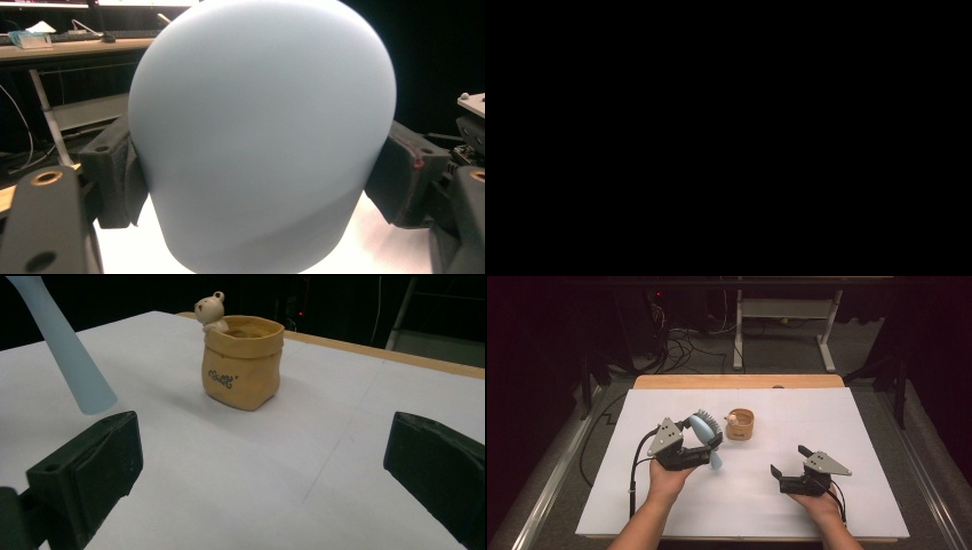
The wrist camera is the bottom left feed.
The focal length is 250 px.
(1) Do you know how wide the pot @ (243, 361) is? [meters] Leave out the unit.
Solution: 0.077
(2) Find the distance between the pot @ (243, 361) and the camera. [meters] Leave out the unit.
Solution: 0.225
